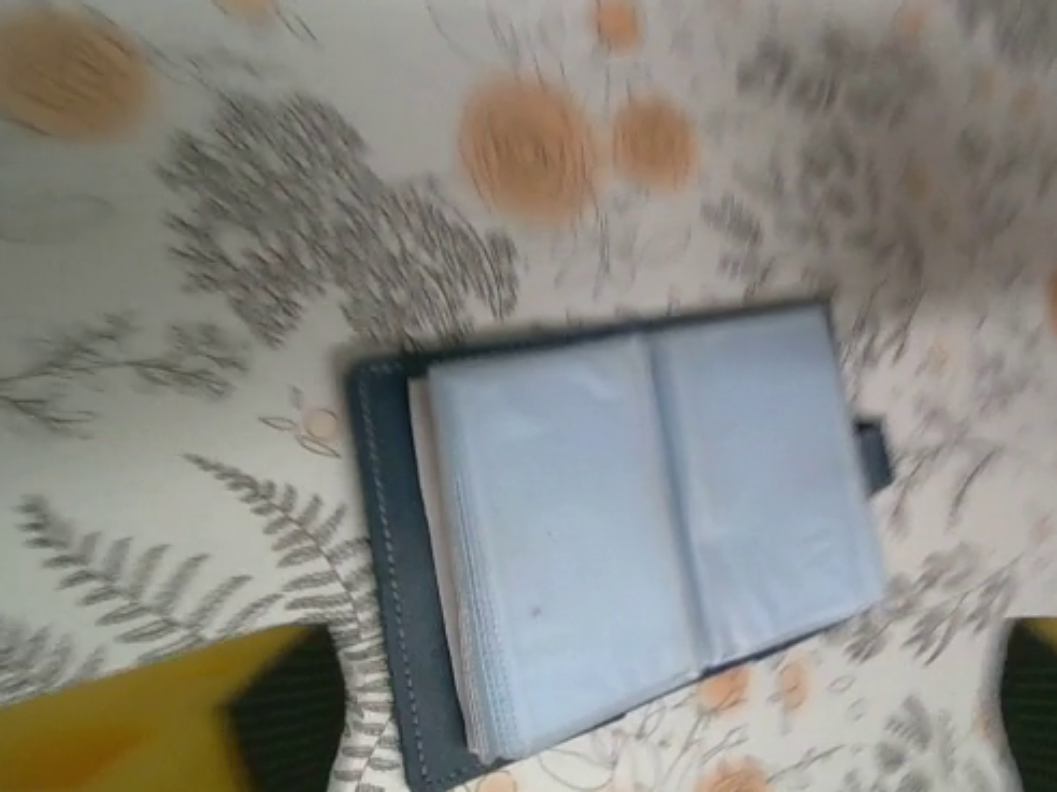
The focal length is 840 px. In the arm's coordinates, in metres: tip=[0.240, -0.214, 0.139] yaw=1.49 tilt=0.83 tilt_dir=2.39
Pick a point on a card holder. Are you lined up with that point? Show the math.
Card holder: pixel (438, 758)
Spot straight below the gripper: (372, 577)
Gap right in the image ≈ 0.017 m
Gap up in the image ≈ -0.043 m
Image right, in the arm's axes = (cos(yaw), sin(yaw)) = (cos(1.49), sin(1.49)) = (0.081, 0.997)
Image up, in the arm's axes = (-sin(yaw), cos(yaw)) = (-0.997, 0.081)
Move = gap right * image right + gap up * image up = 0.017 * (0.081, 0.997) + (-0.043) * (-0.997, 0.081) = (0.044, 0.013) m
New position = tip + move = (0.240, -0.214) + (0.044, 0.013) = (0.284, -0.201) m
Distance to move = sqrt(0.044^2 + 0.013^2) = 0.046 m
Lined up (within 0.02 m)? 0.046 >= 0.02, so no
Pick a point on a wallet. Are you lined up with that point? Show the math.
Wallet: pixel (618, 513)
Spot straight below the gripper: (372, 577)
Gap right in the image ≈ 0.061 m
Gap up in the image ≈ 0.013 m
Image right, in the arm's axes = (cos(yaw), sin(yaw)) = (cos(1.49), sin(1.49)) = (0.081, 0.997)
Image up, in the arm's axes = (-sin(yaw), cos(yaw)) = (-0.997, 0.081)
Move = gap right * image right + gap up * image up = 0.061 * (0.081, 0.997) + 0.013 * (-0.997, 0.081) = (-0.008, 0.062) m
New position = tip + move = (0.240, -0.214) + (-0.008, 0.062) = (0.232, -0.152) m
Distance to move = sqrt((-0.008)^2 + 0.062^2) = 0.063 m
Lined up (within 0.02 m)? 0.063 >= 0.02, so no
